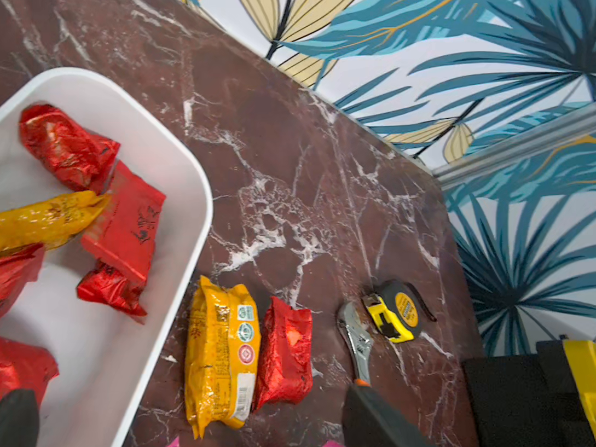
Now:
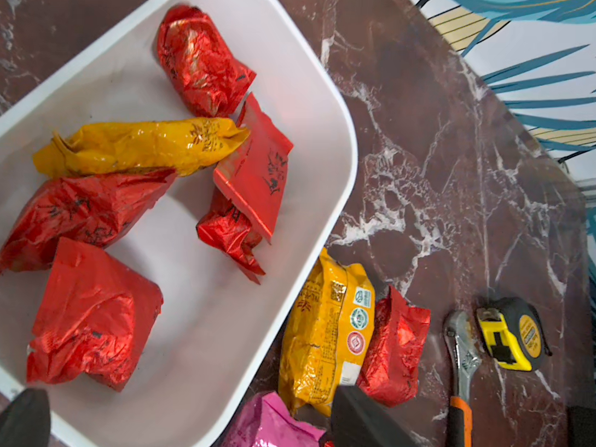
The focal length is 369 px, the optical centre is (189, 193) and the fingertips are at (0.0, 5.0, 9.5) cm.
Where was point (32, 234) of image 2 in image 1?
out of view
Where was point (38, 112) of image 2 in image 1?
out of view
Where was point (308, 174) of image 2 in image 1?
[177, 219]
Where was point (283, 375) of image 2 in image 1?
[188, 400]
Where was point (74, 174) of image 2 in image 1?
out of view
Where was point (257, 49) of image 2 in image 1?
[116, 124]
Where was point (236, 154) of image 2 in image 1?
[102, 217]
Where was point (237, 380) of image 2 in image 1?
[122, 416]
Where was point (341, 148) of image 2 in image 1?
[198, 193]
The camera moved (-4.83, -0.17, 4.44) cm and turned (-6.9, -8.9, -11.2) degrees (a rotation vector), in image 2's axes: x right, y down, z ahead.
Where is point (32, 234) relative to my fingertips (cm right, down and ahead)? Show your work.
Same point in image 1: out of view, so can't triangulate
Depth ≈ 15.6 cm
Right of the camera = (x - centre x) · depth / focal length = (32 - 189) · 15.6 / 369 = -6.6 cm
Down from the camera = (y - centre y) · depth / focal length = (234 - 193) · 15.6 / 369 = 1.7 cm
From the fingertips = (right, down, depth) - fingertips = (-6.6, 1.7, 15.6) - (0.0, 5.0, 9.5) = (-6.6, -3.3, 6.1) cm
If I closed now, would that point be between the fingertips? no
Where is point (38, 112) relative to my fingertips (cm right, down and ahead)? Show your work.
Same point in image 1: out of view, so can't triangulate
Depth ≈ 16.1 cm
Right of the camera ≈ -6.6 cm
Down from the camera ≈ -3.3 cm
From the fingertips = (right, down, depth) - fingertips = (-6.6, -3.3, 16.1) - (0.0, 5.0, 9.5) = (-6.6, -8.3, 6.6) cm
If I closed now, would that point be between the fingertips? no
